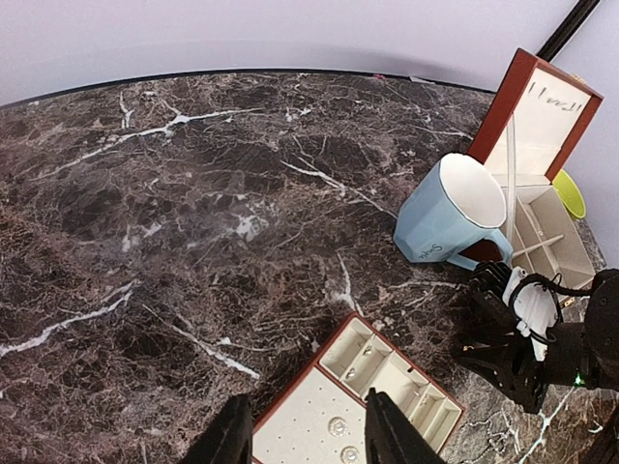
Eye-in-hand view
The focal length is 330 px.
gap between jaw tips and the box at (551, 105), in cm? approx. 43.8cm
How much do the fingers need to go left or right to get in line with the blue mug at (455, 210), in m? 0.124m right
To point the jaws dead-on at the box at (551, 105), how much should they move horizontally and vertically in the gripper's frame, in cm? 31.0cm right and 10.6cm up
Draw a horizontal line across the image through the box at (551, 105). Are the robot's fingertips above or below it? below
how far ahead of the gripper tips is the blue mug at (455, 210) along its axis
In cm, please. approx. 18.0cm
